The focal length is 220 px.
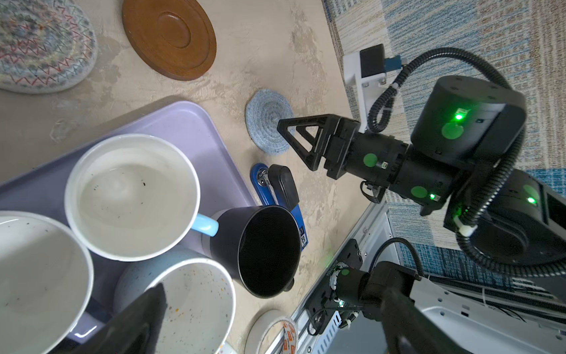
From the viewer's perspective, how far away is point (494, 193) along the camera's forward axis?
0.206m

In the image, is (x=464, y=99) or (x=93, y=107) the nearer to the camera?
(x=464, y=99)

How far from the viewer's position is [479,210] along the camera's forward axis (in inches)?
8.19

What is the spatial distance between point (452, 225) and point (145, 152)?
29.3cm

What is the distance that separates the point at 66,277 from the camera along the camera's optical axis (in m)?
0.188

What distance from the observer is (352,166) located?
278 millimetres

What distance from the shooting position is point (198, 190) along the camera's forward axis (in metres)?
0.181

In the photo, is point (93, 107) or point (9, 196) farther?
point (93, 107)

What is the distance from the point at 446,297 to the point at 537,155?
0.323 m

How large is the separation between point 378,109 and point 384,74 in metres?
0.044

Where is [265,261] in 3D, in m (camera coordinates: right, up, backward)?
(-0.023, -0.099, -0.282)

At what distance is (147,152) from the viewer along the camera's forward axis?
0.181 m

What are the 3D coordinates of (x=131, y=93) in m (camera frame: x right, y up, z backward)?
(-0.170, 0.087, -0.242)

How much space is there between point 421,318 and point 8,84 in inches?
12.33

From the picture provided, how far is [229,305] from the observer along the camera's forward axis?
0.695 feet

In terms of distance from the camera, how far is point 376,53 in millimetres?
254

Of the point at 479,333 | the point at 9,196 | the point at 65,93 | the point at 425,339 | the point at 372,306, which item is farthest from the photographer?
the point at 372,306

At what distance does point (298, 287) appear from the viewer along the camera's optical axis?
0.411 metres

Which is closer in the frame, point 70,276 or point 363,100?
point 70,276

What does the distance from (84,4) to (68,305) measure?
0.263 meters

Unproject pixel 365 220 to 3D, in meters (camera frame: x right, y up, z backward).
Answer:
(0.212, -0.104, -0.594)

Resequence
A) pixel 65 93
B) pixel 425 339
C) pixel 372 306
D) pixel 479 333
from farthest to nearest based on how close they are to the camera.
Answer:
pixel 372 306 → pixel 479 333 → pixel 65 93 → pixel 425 339

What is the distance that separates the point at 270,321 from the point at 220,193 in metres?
0.195
